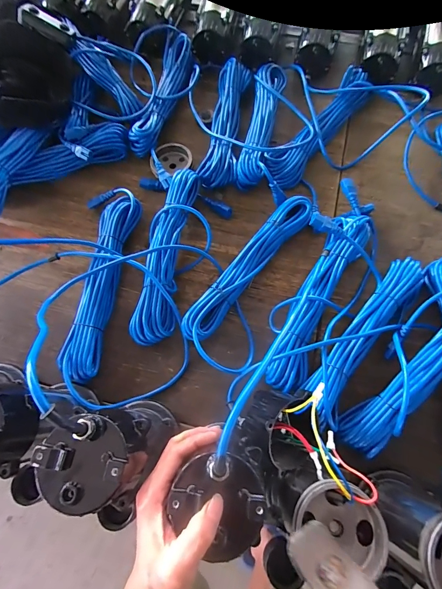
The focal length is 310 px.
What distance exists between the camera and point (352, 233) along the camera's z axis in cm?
58.3

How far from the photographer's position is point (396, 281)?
545mm

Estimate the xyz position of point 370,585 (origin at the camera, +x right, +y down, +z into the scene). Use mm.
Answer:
(87, 169, 182)

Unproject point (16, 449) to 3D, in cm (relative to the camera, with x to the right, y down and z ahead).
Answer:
(-22.2, 16.9, 34.1)

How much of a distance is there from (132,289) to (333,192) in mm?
467

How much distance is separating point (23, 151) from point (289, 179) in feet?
1.80

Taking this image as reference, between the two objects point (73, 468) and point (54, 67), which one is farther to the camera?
point (54, 67)

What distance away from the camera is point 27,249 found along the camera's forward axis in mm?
630

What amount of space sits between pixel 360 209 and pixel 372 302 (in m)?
0.20

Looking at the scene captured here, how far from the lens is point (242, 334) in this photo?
0.58 meters

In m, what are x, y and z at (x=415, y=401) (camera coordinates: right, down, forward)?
(0.296, 0.163, 0.478)

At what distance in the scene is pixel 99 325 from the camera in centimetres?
55.6

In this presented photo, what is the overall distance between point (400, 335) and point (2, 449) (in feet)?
1.86

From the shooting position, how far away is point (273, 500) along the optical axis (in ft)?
1.48

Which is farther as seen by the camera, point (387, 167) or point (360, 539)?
point (387, 167)

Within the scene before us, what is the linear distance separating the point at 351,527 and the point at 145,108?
819 mm

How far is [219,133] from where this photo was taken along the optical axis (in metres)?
0.69

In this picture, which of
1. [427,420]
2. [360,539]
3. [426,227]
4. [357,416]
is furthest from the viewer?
[426,227]

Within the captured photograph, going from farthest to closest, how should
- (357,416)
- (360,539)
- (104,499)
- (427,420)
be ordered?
(427,420)
(357,416)
(360,539)
(104,499)

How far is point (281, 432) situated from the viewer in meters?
0.45

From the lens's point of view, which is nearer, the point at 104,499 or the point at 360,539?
the point at 104,499

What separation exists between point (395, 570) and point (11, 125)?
3.336 ft

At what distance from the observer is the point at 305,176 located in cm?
68.3
